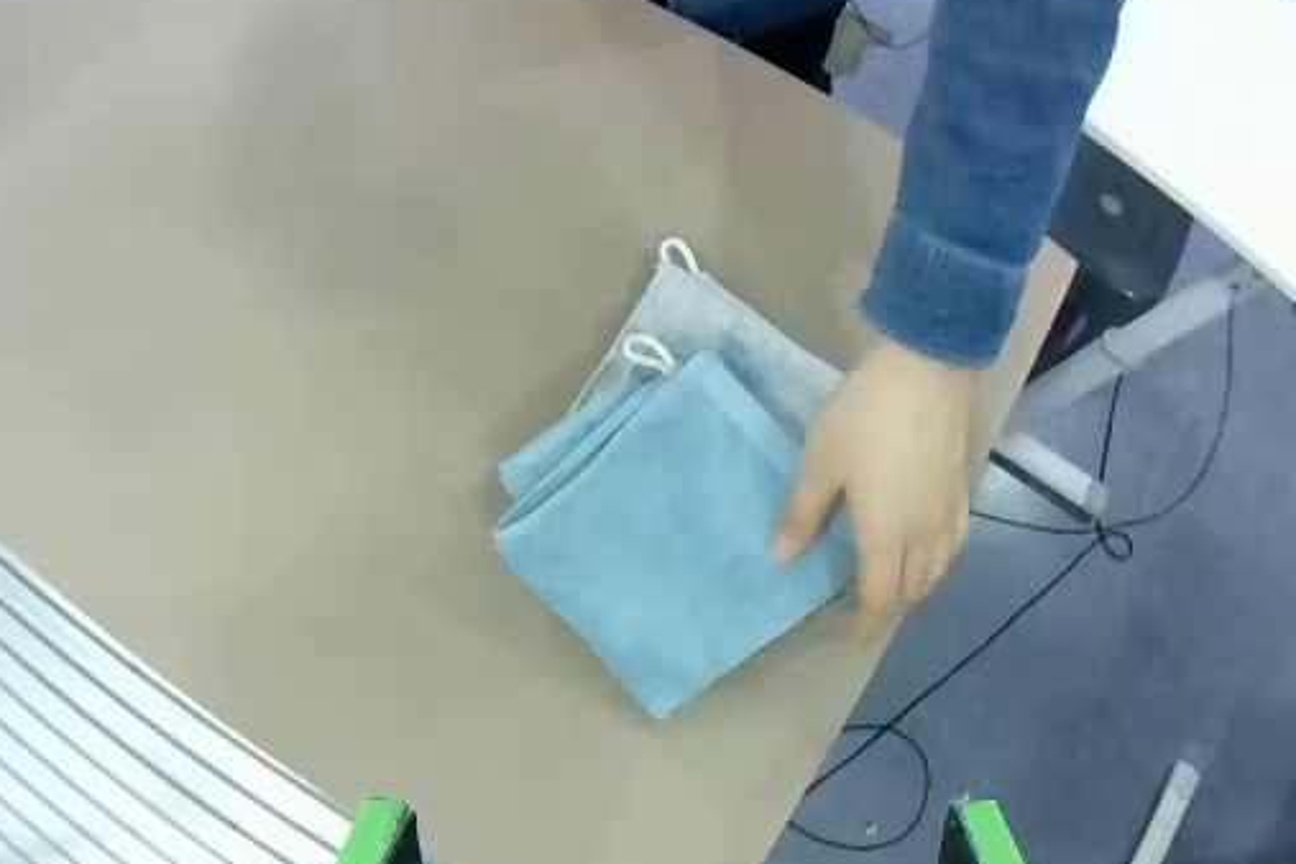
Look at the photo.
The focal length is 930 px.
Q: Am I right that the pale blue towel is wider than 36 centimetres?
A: No
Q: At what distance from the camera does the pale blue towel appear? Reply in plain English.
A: The pale blue towel appears at a camera distance of 53.0 centimetres.
